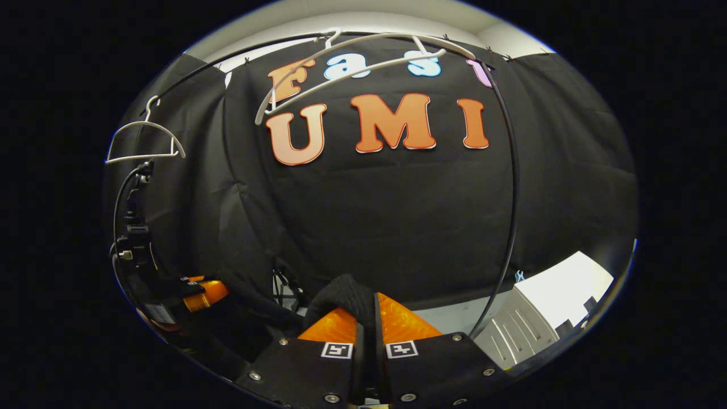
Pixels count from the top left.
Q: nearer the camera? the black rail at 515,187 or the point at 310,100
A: The black rail at 515,187
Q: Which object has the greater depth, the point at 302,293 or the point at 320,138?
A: The point at 302,293
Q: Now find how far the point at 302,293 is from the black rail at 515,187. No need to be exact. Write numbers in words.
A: One hundred thirty-one centimetres
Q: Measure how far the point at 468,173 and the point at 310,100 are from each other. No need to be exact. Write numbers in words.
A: Eighty-seven centimetres
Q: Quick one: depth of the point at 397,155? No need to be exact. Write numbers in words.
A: Seventy-eight centimetres
